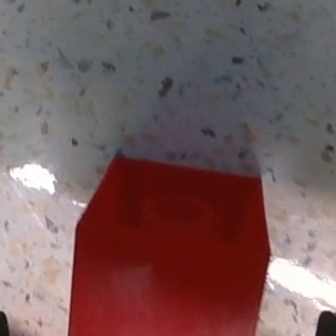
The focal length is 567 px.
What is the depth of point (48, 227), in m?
0.13
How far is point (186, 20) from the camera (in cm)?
11.0
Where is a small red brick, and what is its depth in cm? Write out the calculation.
Pixel: (166, 306)
Endpoints: (73, 283), (256, 311)
Span in the image = √((256 − 73)² + (311 − 283)²) = 185 px
True span ≈ 3.1 cm
Distance from the camera = focal length × true span / span in the image = 567 × 3.1 / 185 = 9.5 cm
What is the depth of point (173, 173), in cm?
11.5
